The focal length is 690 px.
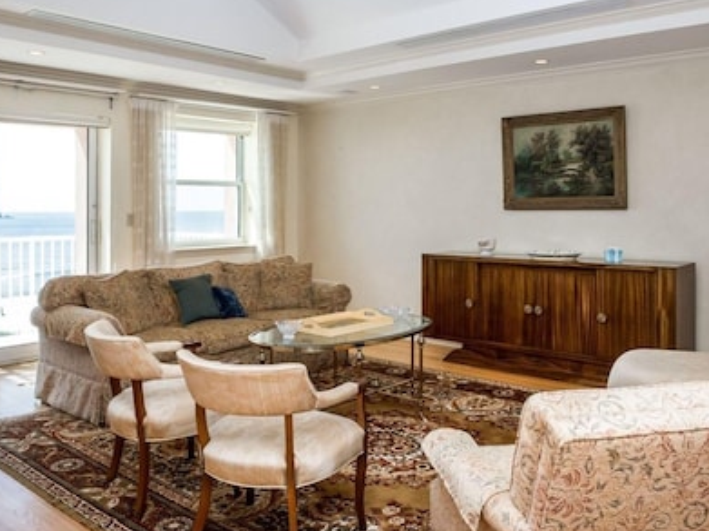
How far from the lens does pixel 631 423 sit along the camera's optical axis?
150 centimetres

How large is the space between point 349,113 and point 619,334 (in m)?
3.97

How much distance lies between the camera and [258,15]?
5923mm

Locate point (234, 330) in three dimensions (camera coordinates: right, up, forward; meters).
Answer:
(-0.88, -0.49, 5.25)

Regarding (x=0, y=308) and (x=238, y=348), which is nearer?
(x=238, y=348)

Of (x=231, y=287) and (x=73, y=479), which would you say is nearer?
(x=73, y=479)

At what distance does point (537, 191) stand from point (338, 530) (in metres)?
3.89

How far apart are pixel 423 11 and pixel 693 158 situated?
91.6 inches

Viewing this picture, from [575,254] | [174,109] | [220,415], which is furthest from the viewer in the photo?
[174,109]

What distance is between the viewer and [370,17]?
5.57 meters

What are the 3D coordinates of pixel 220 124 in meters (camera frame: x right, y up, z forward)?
(-1.40, 1.50, 7.57)

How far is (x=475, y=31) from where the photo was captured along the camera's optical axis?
5.09 m

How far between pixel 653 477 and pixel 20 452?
3.59 m

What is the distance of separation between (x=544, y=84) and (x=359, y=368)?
2904 mm

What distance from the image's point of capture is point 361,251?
24.9 feet

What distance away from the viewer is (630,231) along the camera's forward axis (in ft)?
17.8

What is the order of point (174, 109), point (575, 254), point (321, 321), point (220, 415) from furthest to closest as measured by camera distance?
1. point (174, 109)
2. point (575, 254)
3. point (321, 321)
4. point (220, 415)

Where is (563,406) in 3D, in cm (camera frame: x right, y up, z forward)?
(48, -33, 154)

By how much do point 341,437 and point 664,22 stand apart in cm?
344

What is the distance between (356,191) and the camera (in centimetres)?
760

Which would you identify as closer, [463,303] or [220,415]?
[220,415]

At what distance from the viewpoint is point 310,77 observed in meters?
6.87

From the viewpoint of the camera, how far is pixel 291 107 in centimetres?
801
